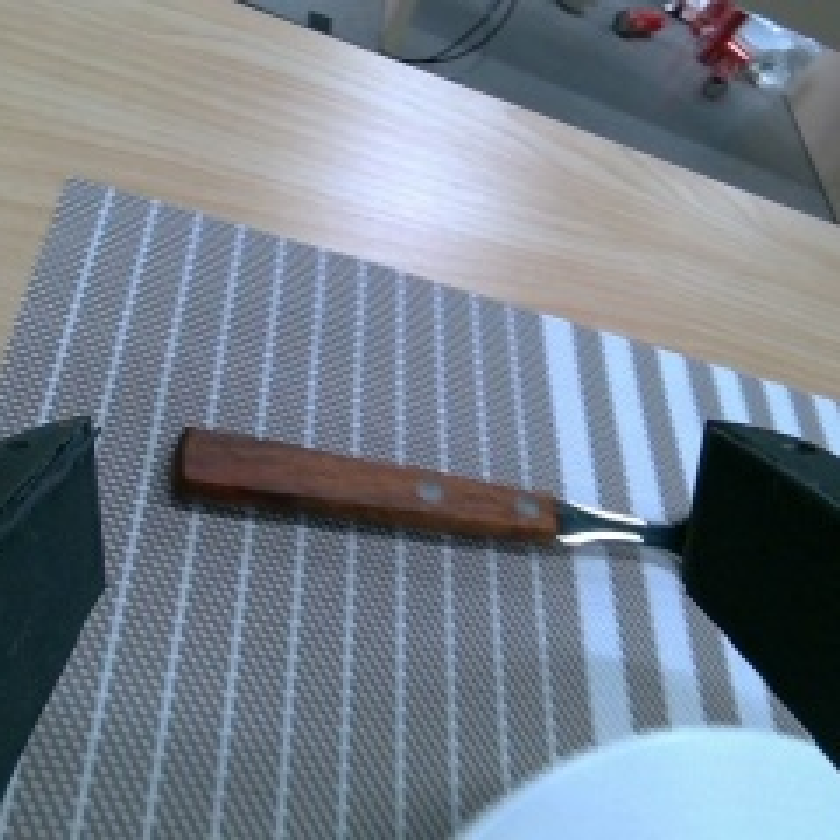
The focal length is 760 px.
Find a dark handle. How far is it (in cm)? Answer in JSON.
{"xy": [232, 467], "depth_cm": 17.2}
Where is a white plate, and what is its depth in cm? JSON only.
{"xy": [680, 782], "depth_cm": 14.0}
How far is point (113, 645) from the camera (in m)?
0.155
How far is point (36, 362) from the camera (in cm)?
18.2
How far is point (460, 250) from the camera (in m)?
0.254
